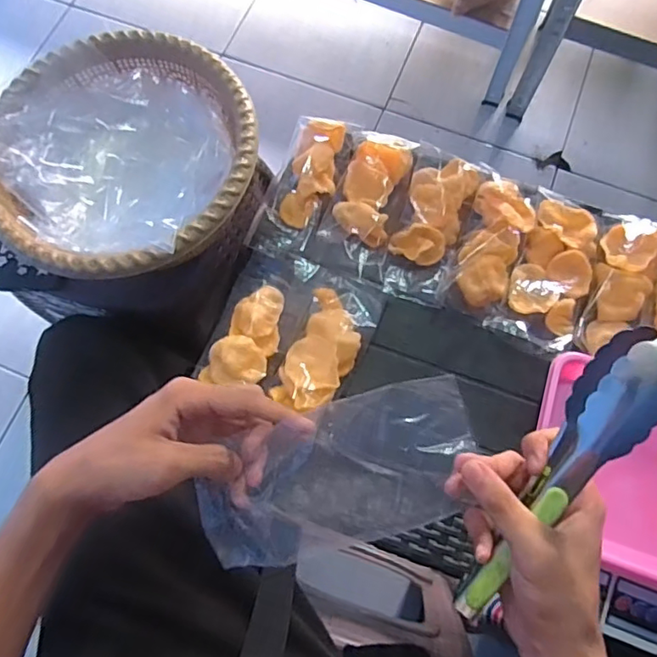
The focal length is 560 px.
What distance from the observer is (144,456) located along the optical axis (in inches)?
13.98

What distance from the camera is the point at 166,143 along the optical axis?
0.615 meters

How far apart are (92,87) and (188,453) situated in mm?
463

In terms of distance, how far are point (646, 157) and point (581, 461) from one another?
3.693 ft

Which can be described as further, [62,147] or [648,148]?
[648,148]

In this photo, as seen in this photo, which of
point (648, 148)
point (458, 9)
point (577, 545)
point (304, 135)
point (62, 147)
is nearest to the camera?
point (577, 545)

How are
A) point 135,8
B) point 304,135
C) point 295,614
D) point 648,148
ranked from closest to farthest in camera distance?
point 295,614 → point 304,135 → point 648,148 → point 135,8

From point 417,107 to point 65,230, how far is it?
89.8 cm

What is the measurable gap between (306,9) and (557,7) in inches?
25.64

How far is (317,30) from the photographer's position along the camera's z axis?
51.84 inches

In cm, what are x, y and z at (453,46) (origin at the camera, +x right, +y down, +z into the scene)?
(29.8, -66.9, 124.6)

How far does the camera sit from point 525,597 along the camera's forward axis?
339 mm

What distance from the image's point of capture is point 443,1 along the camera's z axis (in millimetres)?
1024

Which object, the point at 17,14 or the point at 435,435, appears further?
the point at 17,14

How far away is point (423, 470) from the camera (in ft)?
1.231

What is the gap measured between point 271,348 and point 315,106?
0.819m

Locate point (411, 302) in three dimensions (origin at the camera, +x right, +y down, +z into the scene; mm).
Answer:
(97, -32, 643)

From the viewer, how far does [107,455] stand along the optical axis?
0.360m

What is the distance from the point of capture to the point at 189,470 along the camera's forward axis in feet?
1.200

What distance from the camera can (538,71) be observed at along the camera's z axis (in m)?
1.065

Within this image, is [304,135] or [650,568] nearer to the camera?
[650,568]

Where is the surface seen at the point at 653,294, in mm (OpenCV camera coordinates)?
(375, -39, 621)

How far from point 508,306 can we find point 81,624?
1.619ft
